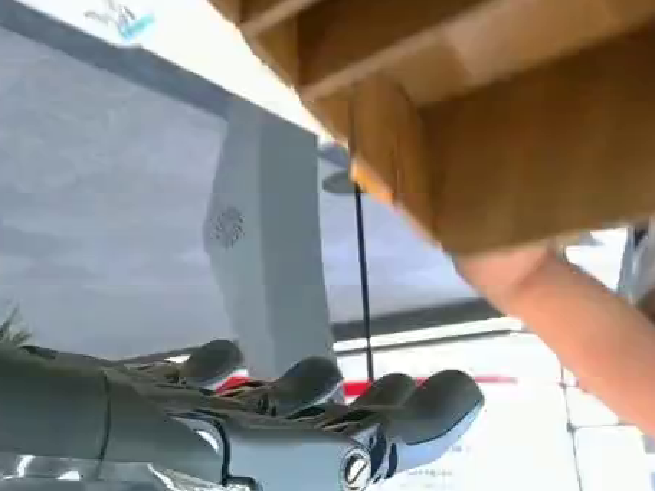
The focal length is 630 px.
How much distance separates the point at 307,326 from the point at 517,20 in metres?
1.123

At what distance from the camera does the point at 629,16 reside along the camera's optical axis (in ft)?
0.678

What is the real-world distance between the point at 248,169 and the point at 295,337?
0.384 meters

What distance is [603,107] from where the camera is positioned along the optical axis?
21.0cm

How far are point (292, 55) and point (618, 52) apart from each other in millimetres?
111

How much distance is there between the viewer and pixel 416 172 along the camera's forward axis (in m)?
0.235

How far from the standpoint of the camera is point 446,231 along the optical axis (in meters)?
0.233

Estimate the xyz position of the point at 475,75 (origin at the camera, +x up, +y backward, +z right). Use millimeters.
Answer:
(63, -233, 54)

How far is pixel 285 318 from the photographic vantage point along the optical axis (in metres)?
1.262

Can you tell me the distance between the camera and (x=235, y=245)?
1342 millimetres

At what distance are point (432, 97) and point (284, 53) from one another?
8.5 centimetres

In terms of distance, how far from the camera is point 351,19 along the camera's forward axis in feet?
0.578

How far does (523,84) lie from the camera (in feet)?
0.749

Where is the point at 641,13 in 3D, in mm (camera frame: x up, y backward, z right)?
(75, -205, 101)

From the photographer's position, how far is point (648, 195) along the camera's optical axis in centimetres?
19.5

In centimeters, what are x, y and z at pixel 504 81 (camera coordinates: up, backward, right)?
(6.0, -23.3, 6.5)

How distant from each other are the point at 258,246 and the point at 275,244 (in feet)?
0.136
